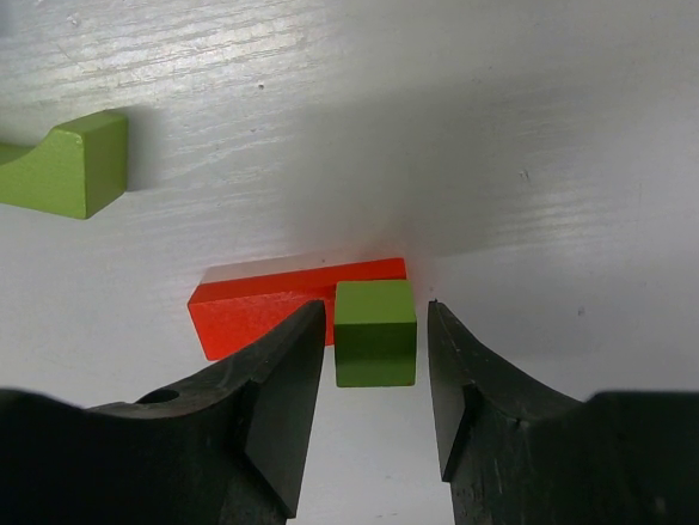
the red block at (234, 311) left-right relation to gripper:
left
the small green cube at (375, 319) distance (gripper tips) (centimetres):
1.1
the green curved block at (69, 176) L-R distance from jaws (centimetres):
8.2 to the left
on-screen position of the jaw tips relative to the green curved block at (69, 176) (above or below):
below
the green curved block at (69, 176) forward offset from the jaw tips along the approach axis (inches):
0.6
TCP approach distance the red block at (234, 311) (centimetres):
0.7
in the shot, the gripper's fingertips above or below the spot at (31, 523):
above
